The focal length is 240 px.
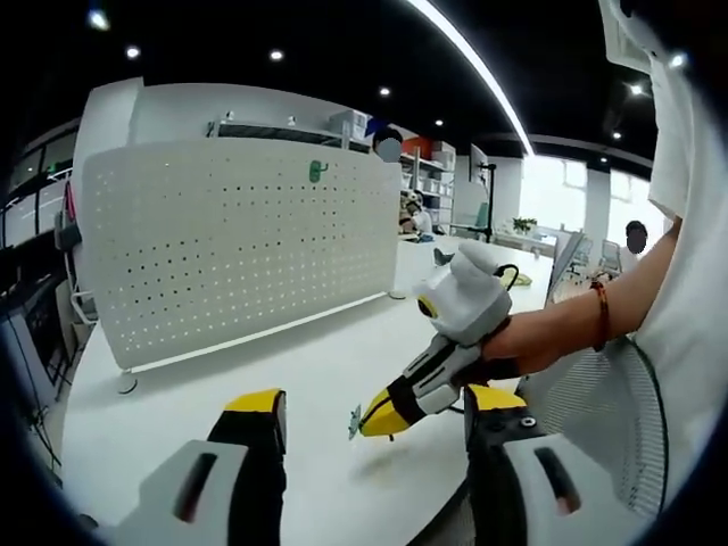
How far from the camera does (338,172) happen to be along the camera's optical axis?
47.3 cm

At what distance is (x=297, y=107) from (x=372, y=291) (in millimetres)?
3092

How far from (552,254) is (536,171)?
2.549 meters

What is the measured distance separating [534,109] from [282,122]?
3867mm

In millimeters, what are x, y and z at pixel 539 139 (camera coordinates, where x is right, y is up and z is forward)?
(3353, 2745, 3275)

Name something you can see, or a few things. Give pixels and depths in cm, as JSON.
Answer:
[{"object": "white perforated mounting plate", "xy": [239, 233], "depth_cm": 36.4}]

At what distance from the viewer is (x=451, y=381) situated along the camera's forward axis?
173 mm

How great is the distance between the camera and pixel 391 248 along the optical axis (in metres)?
0.661

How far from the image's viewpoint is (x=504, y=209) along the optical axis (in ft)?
15.127

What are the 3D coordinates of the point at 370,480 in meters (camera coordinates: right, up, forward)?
(0.000, -0.209, 0.183)

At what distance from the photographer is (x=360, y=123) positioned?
272.9 centimetres

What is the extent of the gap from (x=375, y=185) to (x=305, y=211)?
7.95 inches

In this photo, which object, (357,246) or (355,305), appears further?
(355,305)

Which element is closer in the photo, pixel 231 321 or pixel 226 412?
pixel 226 412

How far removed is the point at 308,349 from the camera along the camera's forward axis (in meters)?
0.415

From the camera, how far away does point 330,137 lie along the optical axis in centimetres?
242.3

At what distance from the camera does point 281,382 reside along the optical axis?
32.3 centimetres
